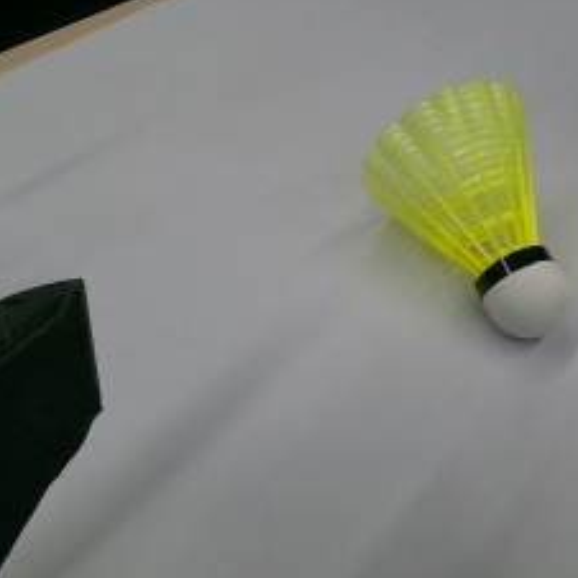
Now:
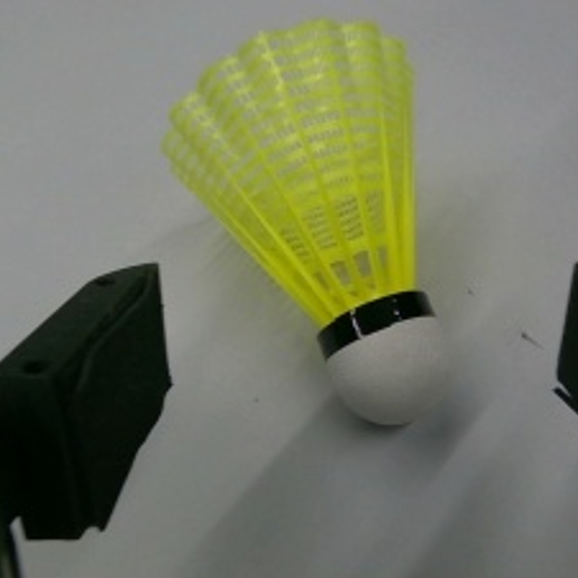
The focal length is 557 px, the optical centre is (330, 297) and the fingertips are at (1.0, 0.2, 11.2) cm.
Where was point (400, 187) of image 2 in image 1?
[527, 183]
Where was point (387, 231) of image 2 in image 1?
[522, 209]
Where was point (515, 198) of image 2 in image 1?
out of view
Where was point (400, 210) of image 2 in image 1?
[528, 196]
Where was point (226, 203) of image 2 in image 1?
[413, 195]
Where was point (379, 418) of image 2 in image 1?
[521, 333]
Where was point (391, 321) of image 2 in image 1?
[530, 262]
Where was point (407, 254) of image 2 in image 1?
[534, 223]
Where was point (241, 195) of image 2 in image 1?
[427, 187]
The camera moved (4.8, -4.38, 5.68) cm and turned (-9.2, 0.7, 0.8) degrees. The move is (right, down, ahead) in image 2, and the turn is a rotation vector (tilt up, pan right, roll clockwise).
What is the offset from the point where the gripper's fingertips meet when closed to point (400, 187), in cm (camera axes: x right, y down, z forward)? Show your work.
Match in image 1: (527, 183)
Lens distortion: small
Without the rotation = (527, 183) rotated by (9.2, -0.7, -0.8) degrees = (526, 84)
Disparity in x = 526 - 400 = 126 px
Pixels from centre = 526 - 330 = 196 px
Depth = (focal length · move right - pixels from centre · move ahead) / disparity = (557 · 4.8 - 196 · 5.68) / 126 = (2673.6 - 1113.28) / 126 = 1560.32 / 126 = 12.4 cm
Right of the camera = (x - centre x) · depth / focal length = (400 - 330) · 12.4 / 557 = 1.6 cm
Down from the camera = (y - centre y) · depth / focal length = (187 - 297) · 12.4 / 557 = -2.4 cm
From the fingertips = (right, down, depth) - fingertips = (1.6, -2.4, 12.4) - (1.0, 0.2, 11.2) = (0.6, -2.6, 1.2) cm
Would closing now pinch that exact spot? no
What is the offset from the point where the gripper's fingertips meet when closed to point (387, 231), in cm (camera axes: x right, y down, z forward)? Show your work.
Match in image 1: (522, 209)
Lens distortion: small
Without the rotation = (522, 209) rotated by (9.2, -0.7, -0.8) degrees = (520, 112)
Disparity in x = 520 - 387 = 133 px
Pixels from centre = 520 - 330 = 190 px
Depth = (focal length · move right - pixels from centre · move ahead) / disparity = (557 · 4.8 - 190 · 5.68) / 133 = (2673.6 - 1079.2) / 133 = 1594.4 / 133 = 12.0 cm
Right of the camera = (x - centre x) · depth / focal length = (387 - 330) · 12.0 / 557 = 1.2 cm
Down from the camera = (y - centre y) · depth / focal length = (231 - 297) · 12.0 / 557 = -1.4 cm
From the fingertips = (right, down, depth) - fingertips = (1.2, -1.4, 12.0) - (1.0, 0.2, 11.2) = (0.2, -1.6, 0.8) cm
Would closing now pinch that exact spot? maybe
